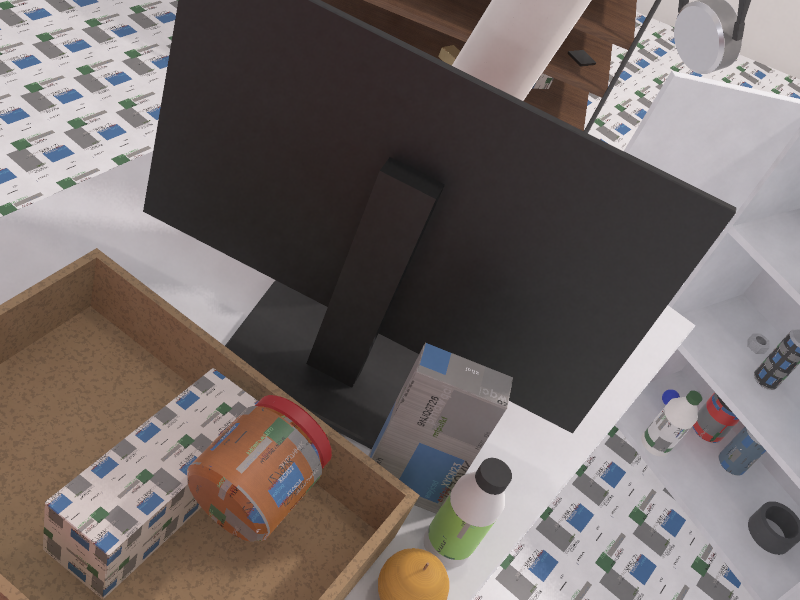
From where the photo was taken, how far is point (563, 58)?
92.33 inches

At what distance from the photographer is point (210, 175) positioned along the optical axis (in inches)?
37.41

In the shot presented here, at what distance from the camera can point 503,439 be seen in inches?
41.44

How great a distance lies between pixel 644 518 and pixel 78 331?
1.38 meters

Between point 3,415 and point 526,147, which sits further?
point 3,415

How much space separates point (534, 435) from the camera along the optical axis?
3.512 feet

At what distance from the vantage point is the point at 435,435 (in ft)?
2.89

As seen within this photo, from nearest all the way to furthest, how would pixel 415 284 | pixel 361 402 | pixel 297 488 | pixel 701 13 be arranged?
pixel 297 488 → pixel 415 284 → pixel 361 402 → pixel 701 13

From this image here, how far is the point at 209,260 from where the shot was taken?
1.10m

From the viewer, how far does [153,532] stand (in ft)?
2.64

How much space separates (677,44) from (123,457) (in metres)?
0.80

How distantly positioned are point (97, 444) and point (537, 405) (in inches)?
16.86

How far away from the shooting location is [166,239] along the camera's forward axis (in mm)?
1101

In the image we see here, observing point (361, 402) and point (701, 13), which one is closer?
point (361, 402)

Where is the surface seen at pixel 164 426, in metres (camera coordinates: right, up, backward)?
(-0.205, -0.110, -0.842)

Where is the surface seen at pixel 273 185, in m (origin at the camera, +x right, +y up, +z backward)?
(-0.121, 0.110, -0.930)

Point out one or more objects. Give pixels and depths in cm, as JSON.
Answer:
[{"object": "jar", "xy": [259, 467], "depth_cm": 76.8}, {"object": "box", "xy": [138, 487], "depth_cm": 79.4}]

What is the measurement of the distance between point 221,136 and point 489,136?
0.27 meters
